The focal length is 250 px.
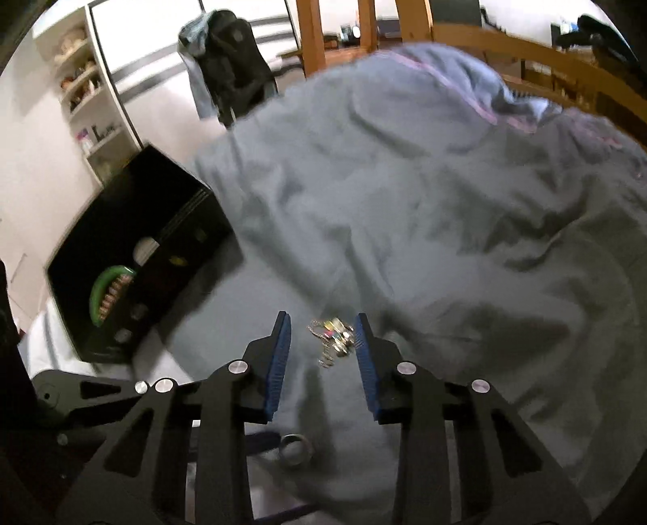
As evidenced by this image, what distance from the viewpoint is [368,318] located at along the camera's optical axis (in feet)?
0.445

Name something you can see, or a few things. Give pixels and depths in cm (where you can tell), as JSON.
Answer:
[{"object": "green bangle", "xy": [99, 293]}, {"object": "grey duvet", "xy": [445, 210], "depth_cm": 17.5}]

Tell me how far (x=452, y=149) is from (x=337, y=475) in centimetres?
29.1

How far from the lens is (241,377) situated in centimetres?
7.1

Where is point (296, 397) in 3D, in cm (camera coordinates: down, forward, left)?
(7.6, 12.3, 1.5)

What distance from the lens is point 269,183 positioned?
204 mm

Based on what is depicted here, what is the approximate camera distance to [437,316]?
114 millimetres

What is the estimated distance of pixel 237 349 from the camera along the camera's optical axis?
144mm

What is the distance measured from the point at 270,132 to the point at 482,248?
250 mm

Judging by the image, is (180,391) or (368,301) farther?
(368,301)

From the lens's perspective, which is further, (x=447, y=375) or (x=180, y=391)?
(x=447, y=375)

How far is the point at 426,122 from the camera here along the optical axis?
249 mm

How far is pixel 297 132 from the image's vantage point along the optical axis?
256mm

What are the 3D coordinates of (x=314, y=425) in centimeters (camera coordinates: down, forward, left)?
(8.7, 11.1, 0.5)

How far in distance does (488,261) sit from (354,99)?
0.241 m

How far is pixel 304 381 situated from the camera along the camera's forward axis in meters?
0.129

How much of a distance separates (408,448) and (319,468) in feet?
0.271

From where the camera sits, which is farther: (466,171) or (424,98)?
(424,98)
